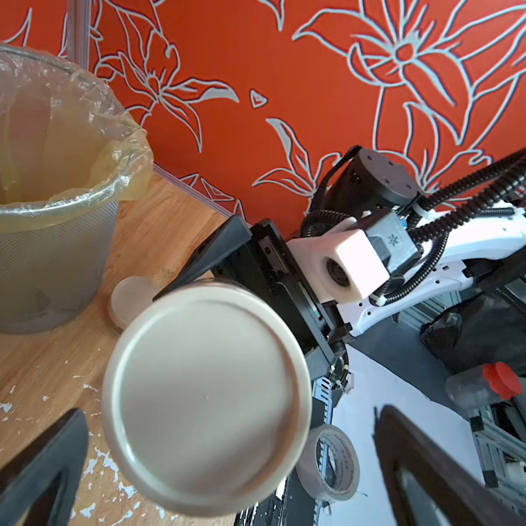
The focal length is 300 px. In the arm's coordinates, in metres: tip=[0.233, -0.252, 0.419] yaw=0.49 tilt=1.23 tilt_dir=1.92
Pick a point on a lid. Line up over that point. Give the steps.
Lid: pixel (207, 397)
Going straight down, the gripper lands at: (208, 436)
Error right in the image ≈ -0.002 m
Error up in the image ≈ 0.010 m
Image right, in the arm's axes = (cos(yaw), sin(yaw)) = (cos(0.49), sin(0.49)) = (0.882, 0.471)
Image up, in the arm's axes = (-sin(yaw), cos(yaw)) = (-0.471, 0.882)
Move = error right * image right + error up * image up = -0.002 * (0.882, 0.471) + 0.010 * (-0.471, 0.882) = (-0.006, 0.008) m
Target = tip + move = (0.233, -0.252) + (-0.006, 0.008) = (0.227, -0.244) m
Length of the move = sqrt((-0.006)^2 + 0.008^2) = 0.010 m
Lined up to begin with (within 0.02 m)? 0.010 < 0.02, so yes
